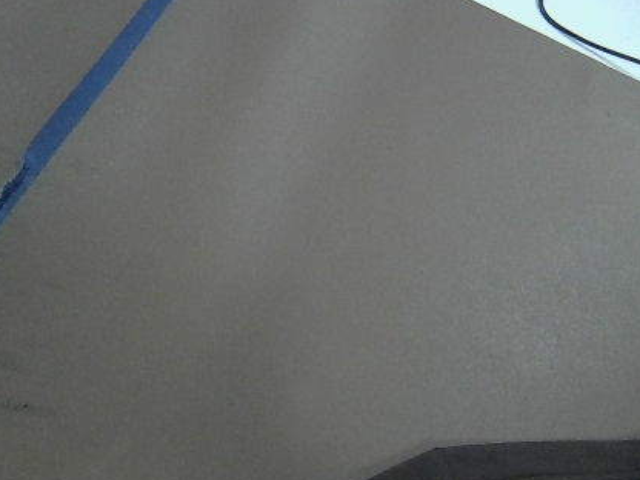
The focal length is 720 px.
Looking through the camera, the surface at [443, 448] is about 25.6 centimeters away.
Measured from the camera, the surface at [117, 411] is 23.1 centimeters away.
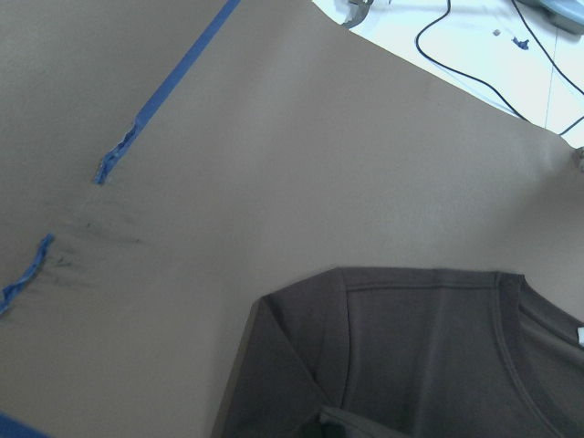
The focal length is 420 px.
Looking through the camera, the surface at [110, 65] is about 33.2 centimeters away.
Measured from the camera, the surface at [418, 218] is 34.8 centimeters away.
